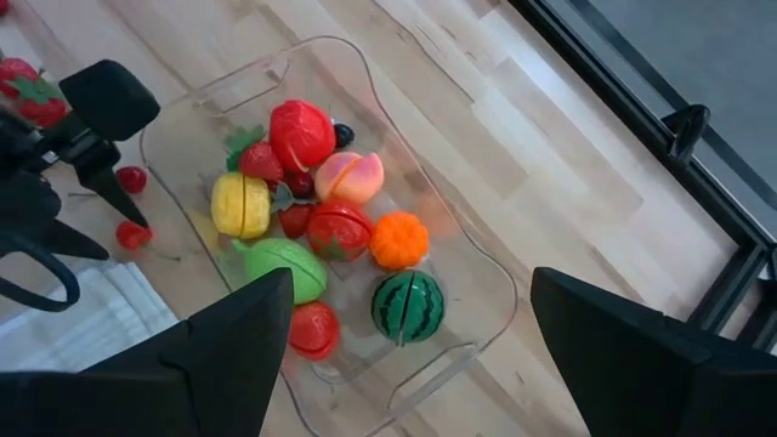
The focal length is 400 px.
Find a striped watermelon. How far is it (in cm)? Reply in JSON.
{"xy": [408, 302], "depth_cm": 30.9}
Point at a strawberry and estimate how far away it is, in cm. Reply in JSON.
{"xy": [295, 216], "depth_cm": 32.8}
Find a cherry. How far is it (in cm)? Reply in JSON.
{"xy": [130, 175], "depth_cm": 33.3}
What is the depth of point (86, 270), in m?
0.300
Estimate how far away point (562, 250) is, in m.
0.409
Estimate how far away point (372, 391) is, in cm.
34.8
